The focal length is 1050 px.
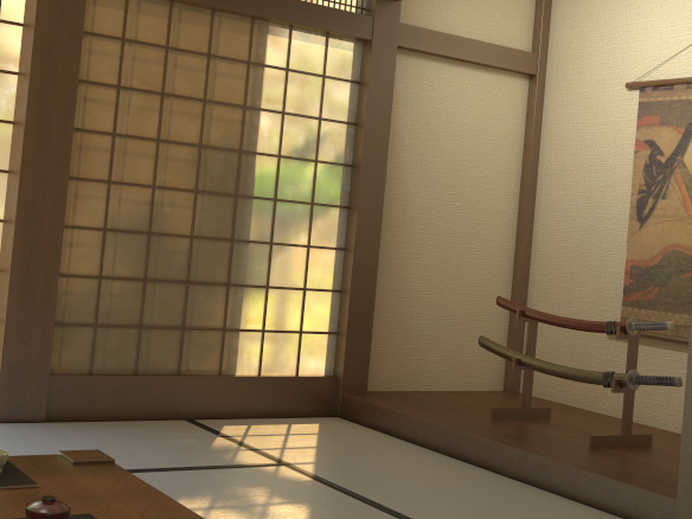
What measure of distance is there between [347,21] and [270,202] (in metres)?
1.15

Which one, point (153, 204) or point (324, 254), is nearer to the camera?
point (153, 204)

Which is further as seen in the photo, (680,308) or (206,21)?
(680,308)

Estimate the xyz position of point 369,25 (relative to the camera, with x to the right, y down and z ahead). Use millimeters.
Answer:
(137, -1383, 6165)

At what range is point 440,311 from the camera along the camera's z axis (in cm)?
673

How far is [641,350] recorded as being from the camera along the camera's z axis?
20.7 ft

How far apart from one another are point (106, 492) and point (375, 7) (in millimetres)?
4106

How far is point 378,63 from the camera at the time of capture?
6.22 m

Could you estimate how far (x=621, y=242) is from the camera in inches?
254

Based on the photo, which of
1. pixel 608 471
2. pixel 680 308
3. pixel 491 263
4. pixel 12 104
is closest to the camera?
pixel 608 471

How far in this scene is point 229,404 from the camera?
19.2 ft

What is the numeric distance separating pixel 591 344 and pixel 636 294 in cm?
47

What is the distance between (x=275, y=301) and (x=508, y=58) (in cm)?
226

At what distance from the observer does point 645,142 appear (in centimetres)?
632

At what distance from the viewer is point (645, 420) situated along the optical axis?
6258 mm

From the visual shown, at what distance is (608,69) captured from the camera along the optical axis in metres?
6.59

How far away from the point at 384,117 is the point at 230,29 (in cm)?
111

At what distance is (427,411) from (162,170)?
196 cm

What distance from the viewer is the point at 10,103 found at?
5.16 metres

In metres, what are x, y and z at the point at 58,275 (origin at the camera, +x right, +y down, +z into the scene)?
(-1.43, 0.08, 5.17)

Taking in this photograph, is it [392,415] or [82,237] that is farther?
[392,415]

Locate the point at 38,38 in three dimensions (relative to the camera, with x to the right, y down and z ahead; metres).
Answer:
(-1.51, -1.08, 5.01)

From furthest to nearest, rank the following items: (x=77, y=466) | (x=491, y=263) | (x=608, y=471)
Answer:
(x=491, y=263) > (x=608, y=471) > (x=77, y=466)
